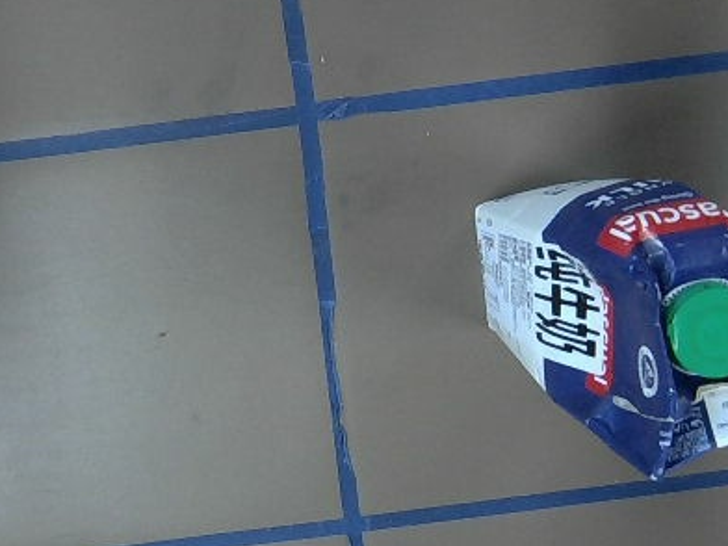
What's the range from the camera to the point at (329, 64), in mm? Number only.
447
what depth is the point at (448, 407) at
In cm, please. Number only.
49.4
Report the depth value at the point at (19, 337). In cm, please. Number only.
46.5
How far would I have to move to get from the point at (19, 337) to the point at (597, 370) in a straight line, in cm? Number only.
30.5
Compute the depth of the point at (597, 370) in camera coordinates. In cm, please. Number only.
34.2
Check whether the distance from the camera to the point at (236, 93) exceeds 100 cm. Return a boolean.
false
